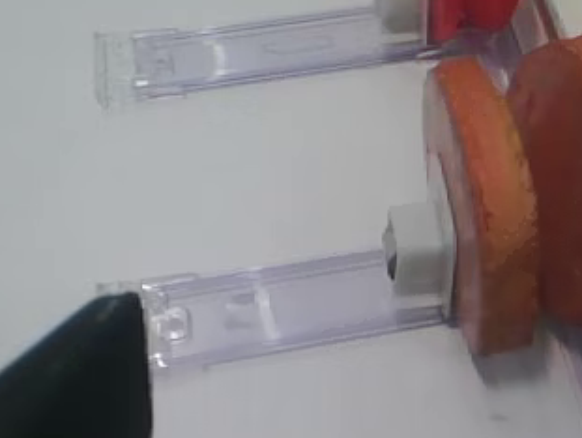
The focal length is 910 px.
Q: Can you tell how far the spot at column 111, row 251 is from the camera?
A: 367 millimeters
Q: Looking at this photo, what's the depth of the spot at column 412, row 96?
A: 393 millimeters
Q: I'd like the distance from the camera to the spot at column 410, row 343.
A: 337 millimeters
